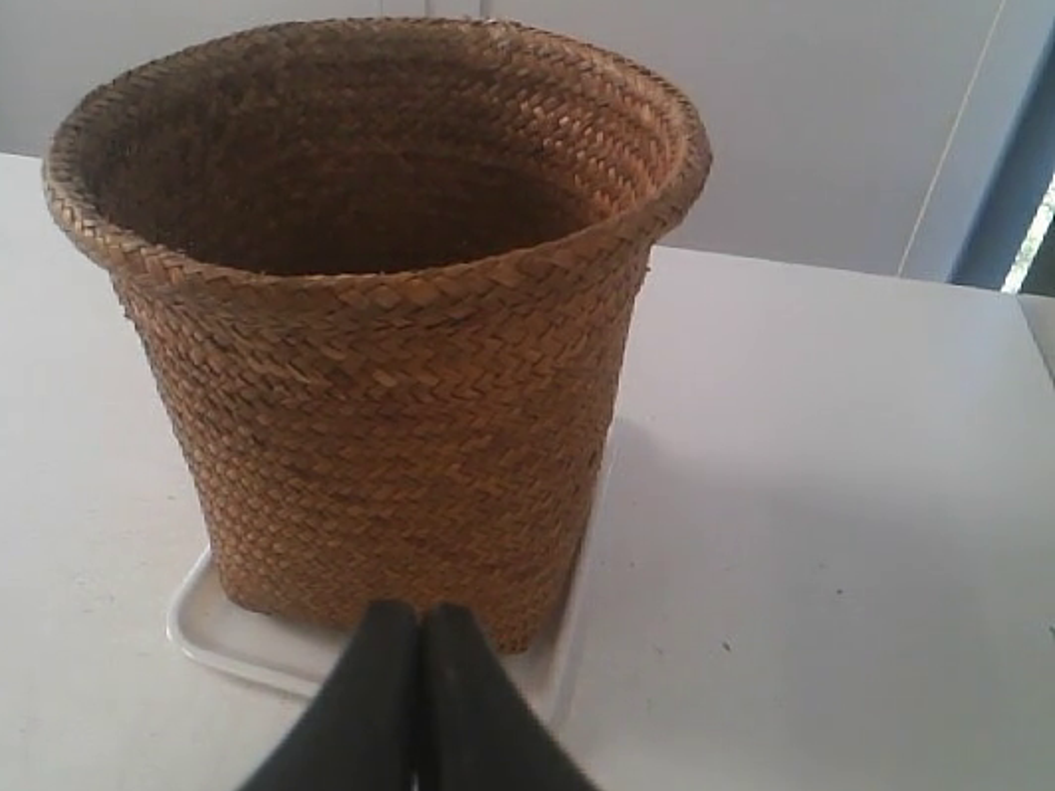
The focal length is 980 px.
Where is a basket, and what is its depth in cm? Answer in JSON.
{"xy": [383, 363], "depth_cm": 33.5}
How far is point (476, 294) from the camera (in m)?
0.304
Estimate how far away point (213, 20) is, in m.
1.089
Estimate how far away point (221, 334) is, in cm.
34.3
